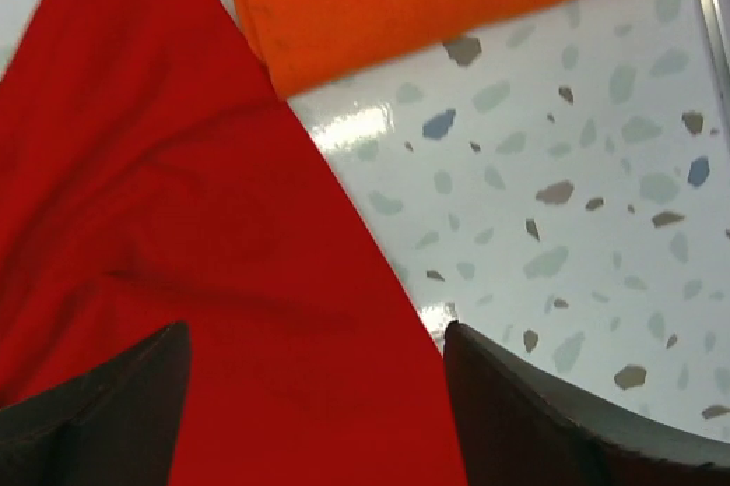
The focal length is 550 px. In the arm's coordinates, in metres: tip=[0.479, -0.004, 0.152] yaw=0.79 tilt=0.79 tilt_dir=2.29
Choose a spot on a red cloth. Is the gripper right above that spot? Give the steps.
Red cloth: at (146, 190)
Going straight down, the gripper lands at: (300, 283)
Offset right in the picture ~ -0.075 m
Offset up in the picture ~ 0.046 m
Picture right, in the arm's axes = (cos(yaw), sin(yaw)) = (cos(0.79), sin(0.79)) = (0.704, 0.710)
Picture up, in the arm's axes = (-sin(yaw), cos(yaw)) = (-0.710, 0.704)
Move = offset right * picture right + offset up * picture up = -0.075 * (0.704, 0.710) + 0.046 * (-0.710, 0.704) = (-0.085, -0.021) m
Target = tip + move = (0.479, -0.004) + (-0.085, -0.021) = (0.394, -0.025) m
Distance to move = sqrt((-0.085)**2 + (-0.021)**2) = 0.088 m
Lined up (within 0.02 m)? 0.088 >= 0.02, so no
